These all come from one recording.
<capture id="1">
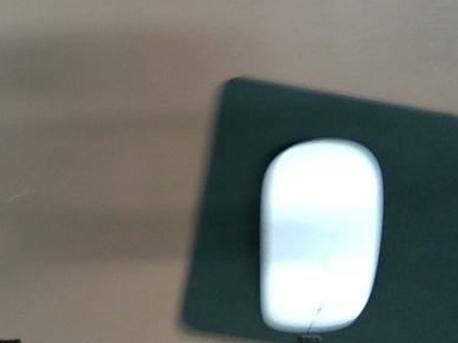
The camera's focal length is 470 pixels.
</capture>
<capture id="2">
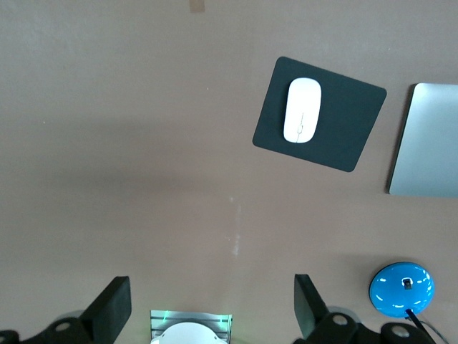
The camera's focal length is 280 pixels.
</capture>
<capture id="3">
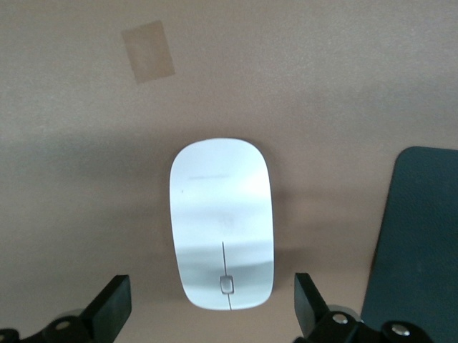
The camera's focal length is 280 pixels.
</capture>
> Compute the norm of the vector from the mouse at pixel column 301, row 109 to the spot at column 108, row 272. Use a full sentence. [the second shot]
The distance from the mouse at pixel column 301, row 109 to the spot at column 108, row 272 is 533 mm.
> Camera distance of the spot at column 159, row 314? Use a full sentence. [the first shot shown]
The spot at column 159, row 314 is at a depth of 286 mm.
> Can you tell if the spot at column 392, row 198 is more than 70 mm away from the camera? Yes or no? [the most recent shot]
yes
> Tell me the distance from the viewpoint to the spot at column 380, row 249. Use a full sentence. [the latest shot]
From where the picture was taken, the spot at column 380, row 249 is about 181 mm away.
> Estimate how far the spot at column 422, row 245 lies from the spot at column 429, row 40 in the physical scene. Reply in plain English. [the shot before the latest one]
Straight-line distance, the spot at column 429, row 40 to the spot at column 422, row 245: 412 mm.
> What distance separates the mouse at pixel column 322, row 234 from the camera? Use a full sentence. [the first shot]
Looking through the camera, the mouse at pixel column 322, row 234 is about 248 mm away.
